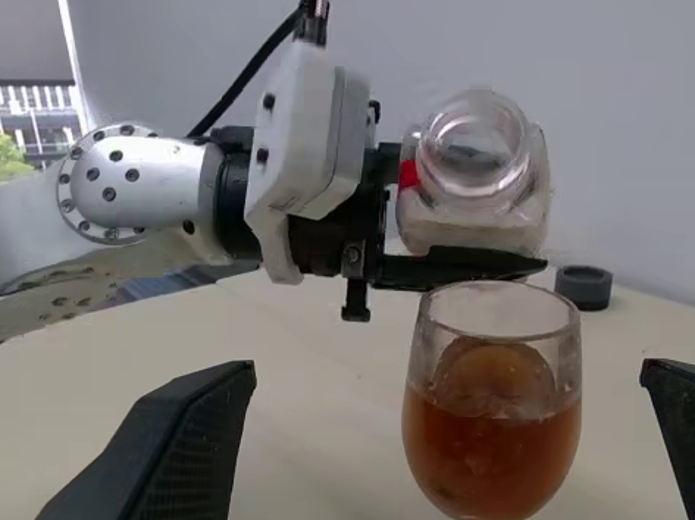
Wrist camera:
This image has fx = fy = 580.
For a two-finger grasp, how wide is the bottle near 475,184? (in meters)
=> About 0.054m, judging by the image.
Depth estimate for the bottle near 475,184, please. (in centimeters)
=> Maybe 20.3cm.
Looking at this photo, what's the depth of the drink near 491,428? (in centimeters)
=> Roughly 19.8cm from the viewpoint.
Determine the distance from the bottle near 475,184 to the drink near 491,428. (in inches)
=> It comes to 3.3in.
